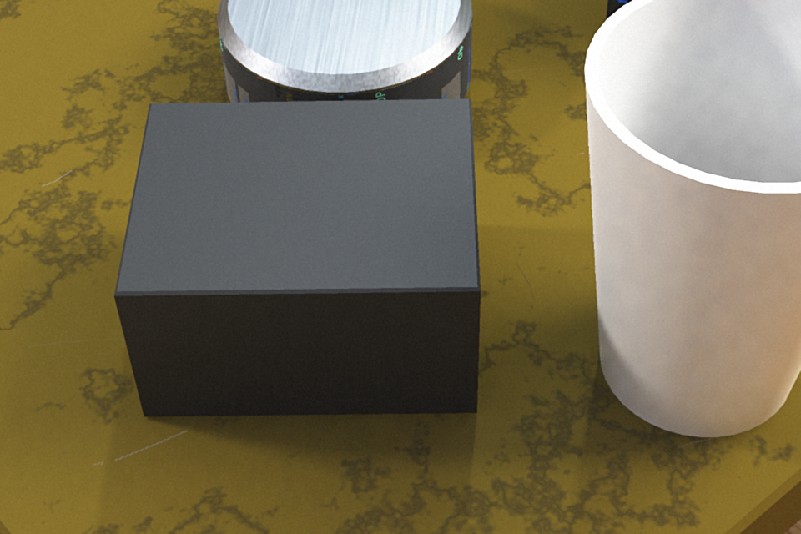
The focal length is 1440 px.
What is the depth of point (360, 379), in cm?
39.2
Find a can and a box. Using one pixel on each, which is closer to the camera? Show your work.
Can: at (345, 49), depth ≈ 46.0 cm
Box: at (304, 259), depth ≈ 37.3 cm
Compare the depths: 37.3 < 46.0
Closer: box
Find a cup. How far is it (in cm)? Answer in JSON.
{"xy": [691, 230], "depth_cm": 32.9}
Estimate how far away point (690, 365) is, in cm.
37.0
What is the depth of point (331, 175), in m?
0.395
